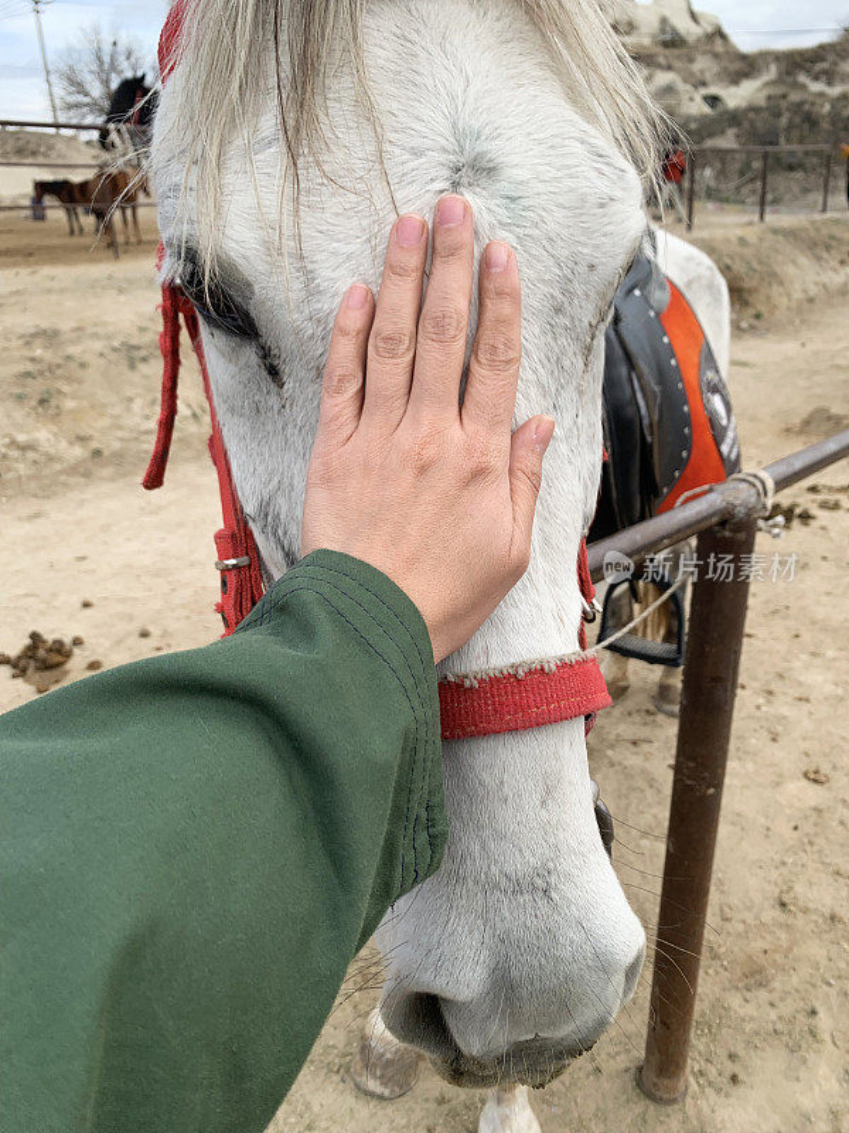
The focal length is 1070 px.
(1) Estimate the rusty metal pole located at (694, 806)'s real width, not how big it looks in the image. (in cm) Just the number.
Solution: 7.2
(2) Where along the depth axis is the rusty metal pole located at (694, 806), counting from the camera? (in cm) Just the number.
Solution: 164.6
